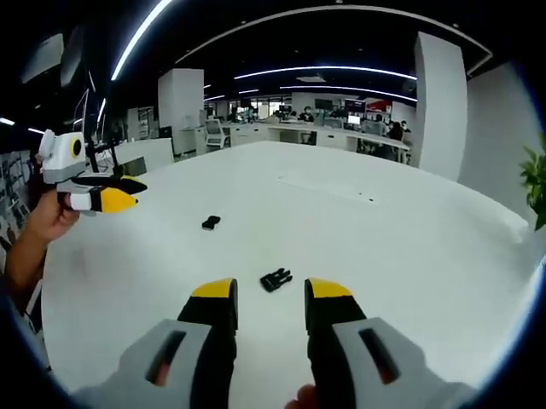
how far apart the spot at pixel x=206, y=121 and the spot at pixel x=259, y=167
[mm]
~3063 millimetres.
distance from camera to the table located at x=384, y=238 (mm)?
~234 millimetres.
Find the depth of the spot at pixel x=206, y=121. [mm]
~2984 millimetres.
